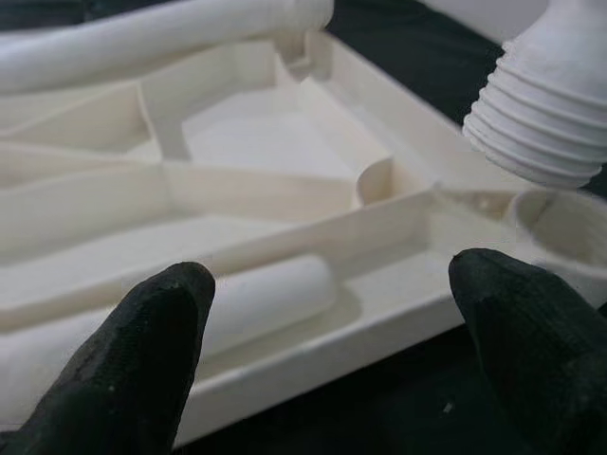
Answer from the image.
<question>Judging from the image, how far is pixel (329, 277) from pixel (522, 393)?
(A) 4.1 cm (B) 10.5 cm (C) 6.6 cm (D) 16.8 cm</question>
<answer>(B)</answer>
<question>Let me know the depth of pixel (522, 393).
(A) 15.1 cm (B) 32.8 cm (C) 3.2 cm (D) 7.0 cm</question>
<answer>(D)</answer>
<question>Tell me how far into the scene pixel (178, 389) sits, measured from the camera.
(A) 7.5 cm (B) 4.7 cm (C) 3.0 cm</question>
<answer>(A)</answer>
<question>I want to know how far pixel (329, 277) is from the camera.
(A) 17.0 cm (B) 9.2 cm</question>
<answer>(A)</answer>
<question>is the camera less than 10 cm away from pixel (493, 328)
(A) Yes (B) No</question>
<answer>(A)</answer>
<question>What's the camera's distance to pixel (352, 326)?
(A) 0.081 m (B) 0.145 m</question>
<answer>(B)</answer>
